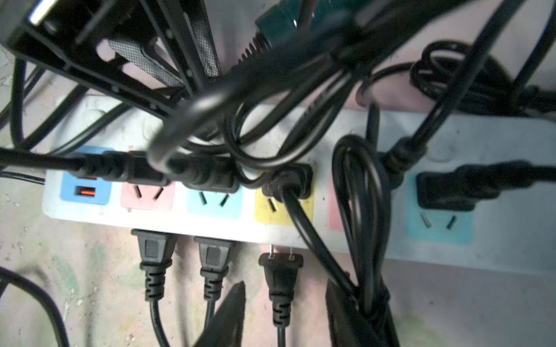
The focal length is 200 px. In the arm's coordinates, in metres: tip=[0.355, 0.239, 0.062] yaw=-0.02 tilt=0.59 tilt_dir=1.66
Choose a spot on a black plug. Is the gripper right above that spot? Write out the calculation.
Black plug: pixel (157, 243)
Going straight down, the gripper lands at: (283, 271)
Gap right in the picture ~ -0.081 m
Gap up in the picture ~ 0.014 m
Picture right, in the arm's axes = (cos(yaw), sin(yaw)) = (cos(-0.02), sin(-0.02)) = (1.000, -0.020)
Picture up, in the arm's axes = (-sin(yaw), cos(yaw)) = (0.020, 1.000)
Move = gap right * picture right + gap up * picture up = -0.081 * (1.000, -0.020) + 0.014 * (0.020, 1.000) = (-0.081, 0.016) m
New position = tip + move = (0.355, 0.239) + (-0.081, 0.016) = (0.274, 0.255) m
Length of the move = sqrt((-0.081)**2 + 0.016**2) = 0.083 m
Lined up (within 0.02 m)? 0.083 >= 0.02, so no
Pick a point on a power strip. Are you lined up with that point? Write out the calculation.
Power strip: pixel (504, 236)
Going straight down, the gripper lands at: (283, 271)
Gap right in the picture ~ 0.121 m
Gap up in the picture ~ 0.022 m
Picture right, in the arm's axes = (cos(yaw), sin(yaw)) = (cos(-0.02), sin(-0.02)) = (1.000, -0.020)
Picture up, in the arm's axes = (-sin(yaw), cos(yaw)) = (0.020, 1.000)
Move = gap right * picture right + gap up * picture up = 0.121 * (1.000, -0.020) + 0.022 * (0.020, 1.000) = (0.121, 0.020) m
New position = tip + move = (0.355, 0.239) + (0.121, 0.020) = (0.476, 0.259) m
Length of the move = sqrt(0.121**2 + 0.020**2) = 0.123 m
Lined up (within 0.02 m)? 0.123 >= 0.02, so no
